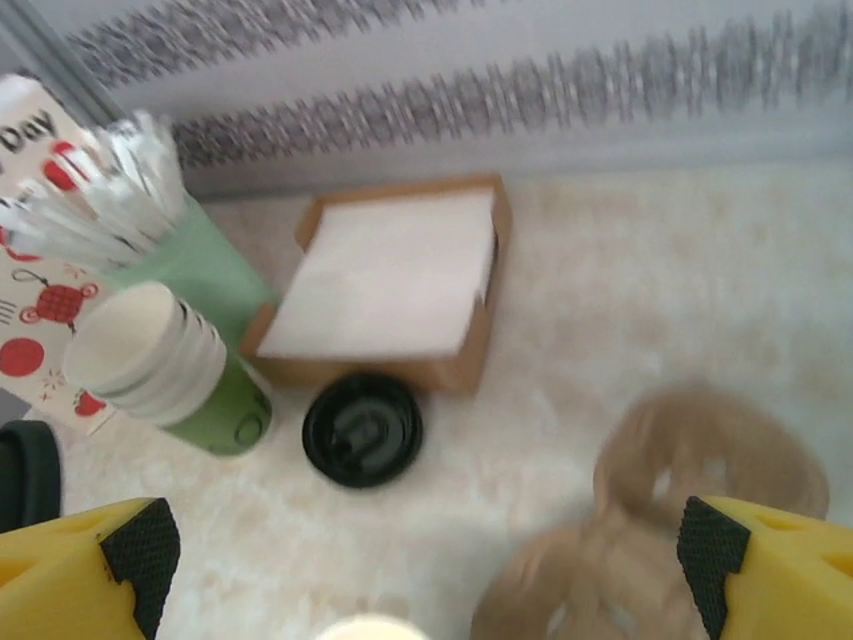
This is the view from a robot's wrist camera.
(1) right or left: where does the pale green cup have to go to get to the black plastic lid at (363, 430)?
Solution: Right.
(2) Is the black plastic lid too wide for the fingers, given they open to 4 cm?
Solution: Yes.
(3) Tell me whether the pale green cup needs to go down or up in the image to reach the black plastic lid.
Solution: Down.
